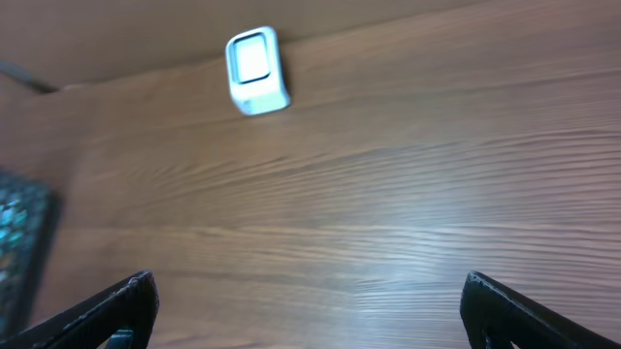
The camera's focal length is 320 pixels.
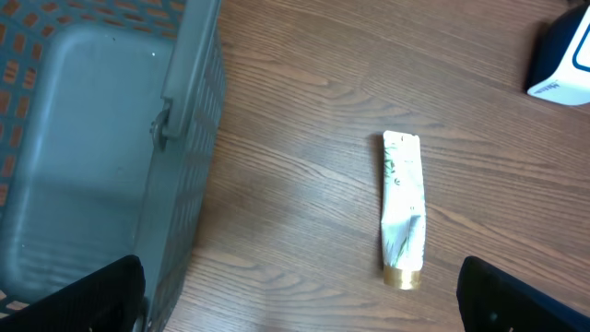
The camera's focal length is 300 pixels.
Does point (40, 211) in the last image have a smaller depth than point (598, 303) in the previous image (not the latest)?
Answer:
No.
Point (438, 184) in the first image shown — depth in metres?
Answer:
Roughly 0.438 meters.
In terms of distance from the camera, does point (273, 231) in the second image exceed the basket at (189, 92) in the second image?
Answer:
Yes.
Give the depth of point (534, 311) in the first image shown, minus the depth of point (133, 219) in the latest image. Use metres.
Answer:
-0.334 meters.
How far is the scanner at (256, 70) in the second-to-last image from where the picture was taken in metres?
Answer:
Roughly 0.535 meters.
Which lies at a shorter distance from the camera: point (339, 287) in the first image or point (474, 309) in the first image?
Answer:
Point (474, 309) in the first image.
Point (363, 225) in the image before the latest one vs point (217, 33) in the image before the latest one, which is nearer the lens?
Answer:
Point (363, 225) in the image before the latest one.
